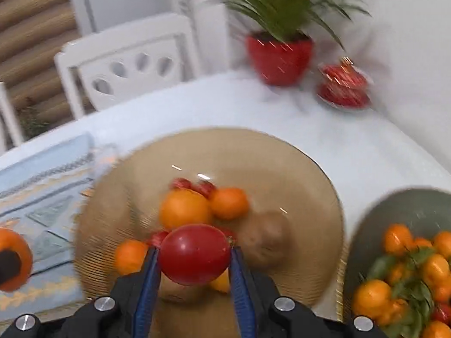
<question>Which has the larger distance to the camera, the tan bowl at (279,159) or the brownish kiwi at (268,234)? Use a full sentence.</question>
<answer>Ranking the tan bowl at (279,159) and the brownish kiwi at (268,234) by depth, the farther comes out as the tan bowl.</answer>
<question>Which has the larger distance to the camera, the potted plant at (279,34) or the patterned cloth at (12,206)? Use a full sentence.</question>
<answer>Ranking the potted plant at (279,34) and the patterned cloth at (12,206) by depth, the farther comes out as the potted plant.</answer>
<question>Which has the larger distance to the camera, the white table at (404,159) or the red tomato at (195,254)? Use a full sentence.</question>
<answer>Ranking the white table at (404,159) and the red tomato at (195,254) by depth, the farther comes out as the white table.</answer>
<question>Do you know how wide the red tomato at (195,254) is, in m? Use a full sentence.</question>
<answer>The red tomato at (195,254) has a width of 0.032m.</answer>
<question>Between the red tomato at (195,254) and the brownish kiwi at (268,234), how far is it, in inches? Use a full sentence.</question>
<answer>A straight line from the brownish kiwi at (268,234) to the red tomato at (195,254) would be 6.0in long.</answer>
